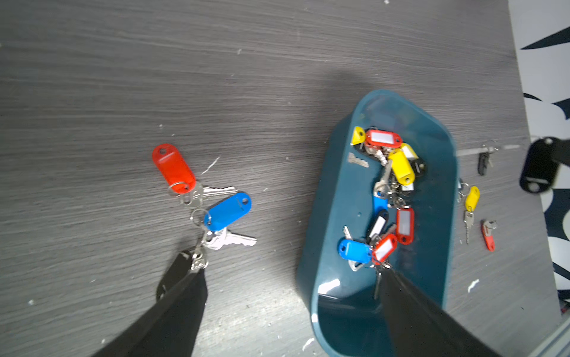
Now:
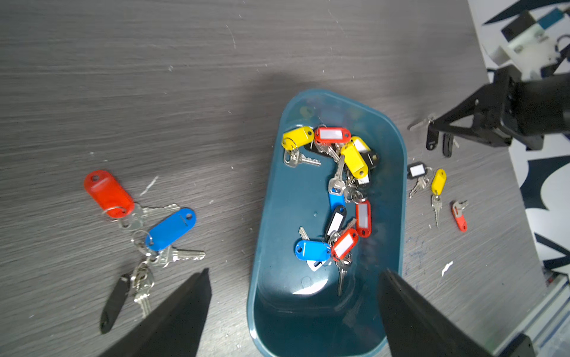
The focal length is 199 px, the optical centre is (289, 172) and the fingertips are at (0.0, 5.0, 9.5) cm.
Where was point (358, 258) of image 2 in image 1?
[396, 264]
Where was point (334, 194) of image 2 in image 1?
[378, 197]
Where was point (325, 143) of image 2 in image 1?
[375, 146]
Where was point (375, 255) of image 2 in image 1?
[411, 262]
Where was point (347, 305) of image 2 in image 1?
[382, 310]
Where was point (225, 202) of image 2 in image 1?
[278, 192]
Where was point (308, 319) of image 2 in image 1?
[347, 318]
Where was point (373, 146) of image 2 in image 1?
[421, 155]
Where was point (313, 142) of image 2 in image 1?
[363, 143]
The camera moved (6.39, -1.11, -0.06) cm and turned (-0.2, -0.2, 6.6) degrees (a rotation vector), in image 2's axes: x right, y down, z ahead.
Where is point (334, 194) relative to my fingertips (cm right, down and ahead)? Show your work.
Match in image 1: (378, 197)
Lens distortion: small
Without the rotation = (378, 197) rotated by (0.2, 0.2, -6.6) degrees = (381, 186)
Parallax in x = 381 - 334 = 47 px
Pixels from centre = 381 - 289 = 92 px
Depth = (focal length × move right - pixels from centre × move ahead) / parallax = (199 × 6.39 - 92 × (-0.06)) / 47 = (1271.61 - (-5.52)) / 47 = 1277.13 / 47 = 27.2 cm
Right of the camera ≈ 6.1 cm
Down from the camera ≈ 2.8 cm
From the fingertips = (right, down, depth) - fingertips = (6.1, 2.8, 27.2) - (0.0, 5.0, 9.5) = (6.1, -2.2, 17.7) cm
Between the fingers? no
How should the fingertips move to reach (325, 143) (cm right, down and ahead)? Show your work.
Match in image 1: (375, 146)
Lens distortion: small
Without the rotation = (375, 146) rotated by (0.2, 0.2, -6.6) degrees = (372, 135)
Parallax in x = 372 - 325 = 47 px
Pixels from centre = 372 - 289 = 83 px
Depth = (focal length × move right - pixels from centre × move ahead) / parallax = (199 × 6.39 - 83 × (-0.06)) / 47 = (1271.61 - (-4.98)) / 47 = 1276.59 / 47 = 27.2 cm
Right of the camera ≈ 5.0 cm
Down from the camera ≈ -3.7 cm
From the fingertips = (right, down, depth) - fingertips = (5.0, -3.7, 27.2) - (0.0, 5.0, 9.5) = (5.0, -8.7, 17.7) cm
Between the fingers? no
